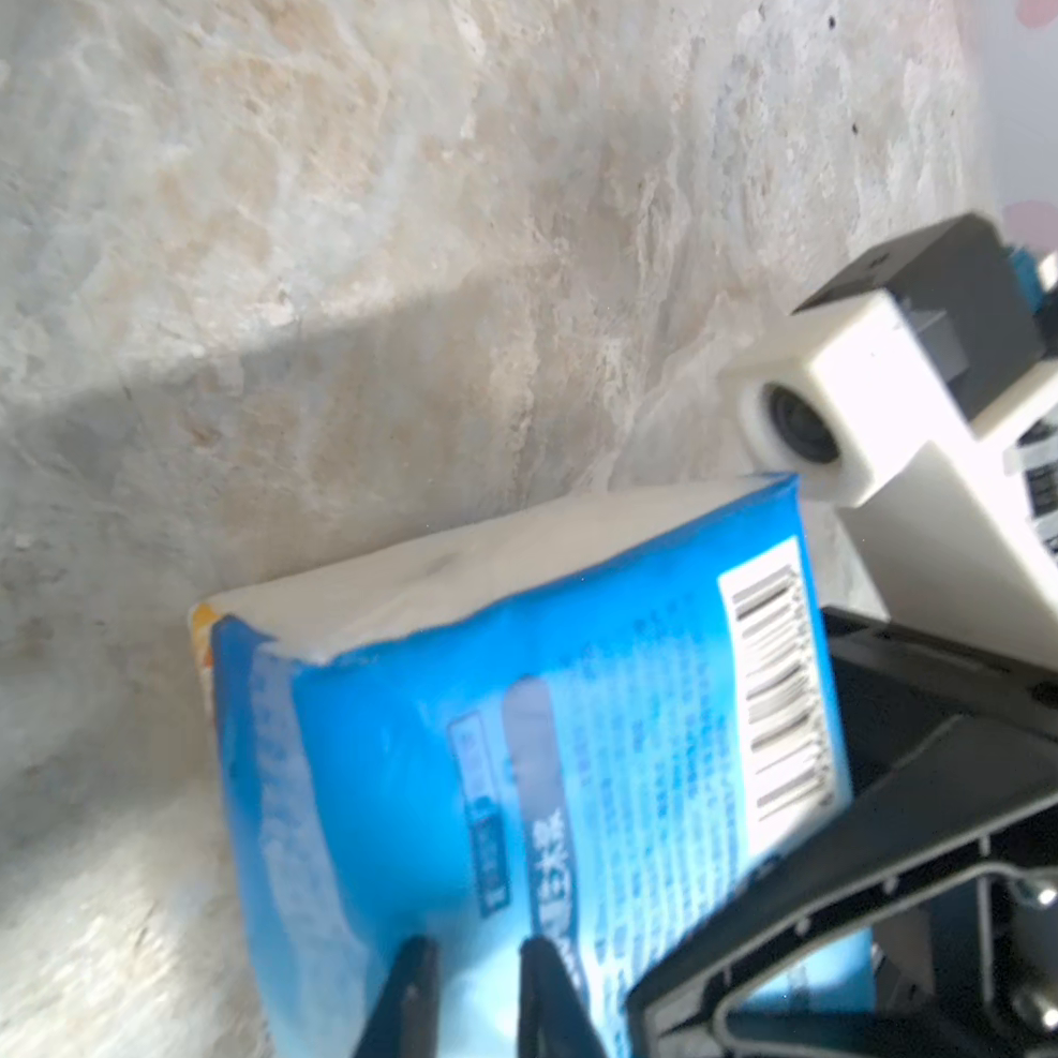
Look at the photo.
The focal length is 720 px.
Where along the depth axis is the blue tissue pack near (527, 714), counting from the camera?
9.2 cm
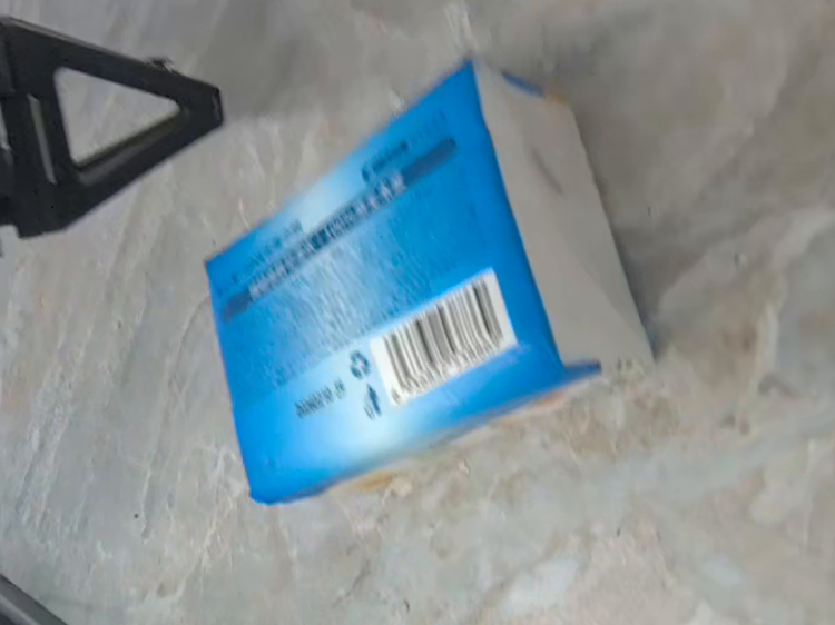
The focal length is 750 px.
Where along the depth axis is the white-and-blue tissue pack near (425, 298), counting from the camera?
23.0 cm
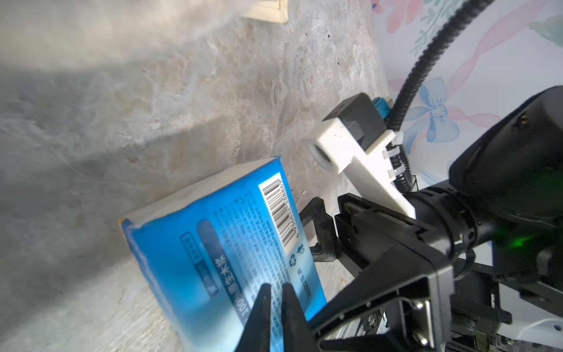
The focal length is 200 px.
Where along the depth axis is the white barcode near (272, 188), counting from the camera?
12.2 cm
